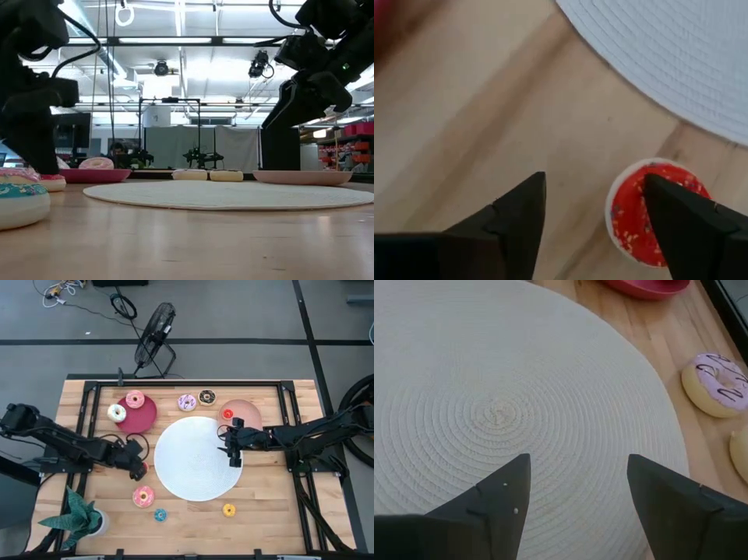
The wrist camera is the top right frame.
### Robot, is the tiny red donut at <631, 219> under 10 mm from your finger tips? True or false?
false

